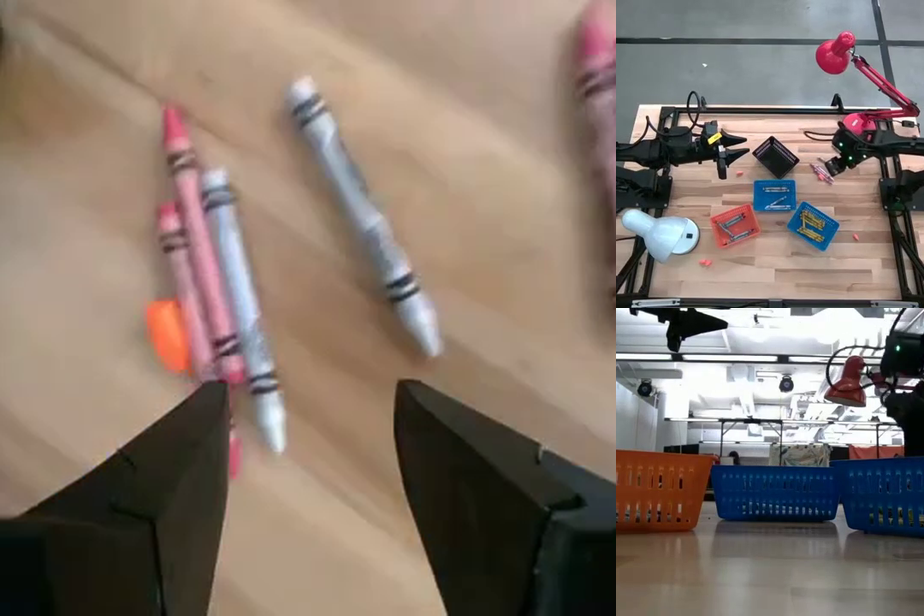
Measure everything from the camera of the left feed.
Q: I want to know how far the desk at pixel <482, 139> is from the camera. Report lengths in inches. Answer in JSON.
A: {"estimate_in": 6.7}
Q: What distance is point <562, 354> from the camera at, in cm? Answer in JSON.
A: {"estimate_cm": 17.3}
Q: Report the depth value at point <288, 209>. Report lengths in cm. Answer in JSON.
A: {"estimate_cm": 18.0}
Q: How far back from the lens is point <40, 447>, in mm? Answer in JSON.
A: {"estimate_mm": 197}
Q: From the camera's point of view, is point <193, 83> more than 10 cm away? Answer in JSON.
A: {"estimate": true}
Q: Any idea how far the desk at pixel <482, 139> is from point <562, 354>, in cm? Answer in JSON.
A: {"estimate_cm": 7.0}
